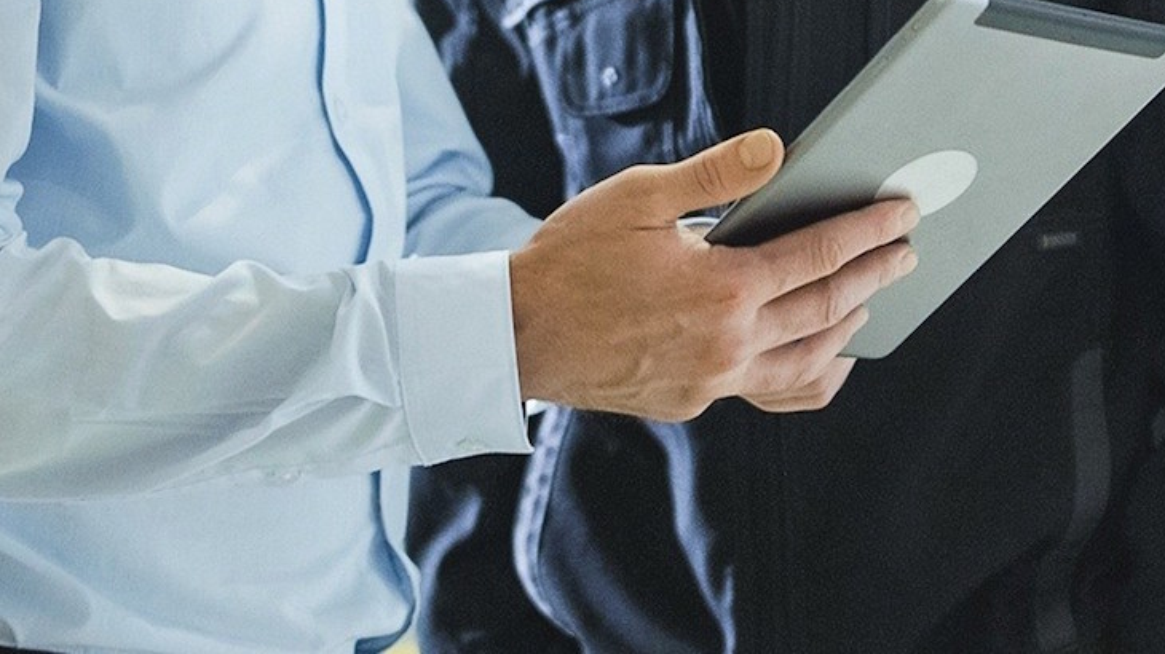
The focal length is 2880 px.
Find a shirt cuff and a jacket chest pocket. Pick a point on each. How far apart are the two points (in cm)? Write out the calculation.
Shirt cuff: at (458, 356), depth ≈ 114.0 cm
Jacket chest pocket: at (597, 24), depth ≈ 151.1 cm
Offset across the image ≈ 16.4 cm
Depth offset = 151.1 - 114.0 = 37.1 cm
Distance = √(offset across the image² + depth offset²) = √(16.4² + 37.1²) = 40.6 cm
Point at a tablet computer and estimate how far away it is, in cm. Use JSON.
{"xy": [966, 136], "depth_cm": 115.9}
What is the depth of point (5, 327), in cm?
110.7
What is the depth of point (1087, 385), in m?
1.425
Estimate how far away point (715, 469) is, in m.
1.438
